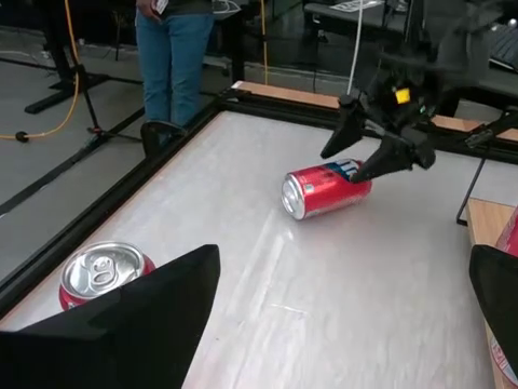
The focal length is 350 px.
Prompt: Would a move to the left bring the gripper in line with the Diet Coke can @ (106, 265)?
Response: yes

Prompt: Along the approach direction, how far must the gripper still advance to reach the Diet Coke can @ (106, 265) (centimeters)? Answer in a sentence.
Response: Along where the gripper points, the separation between its tips and the Diet Coke can @ (106, 265) is 11.9 centimeters.

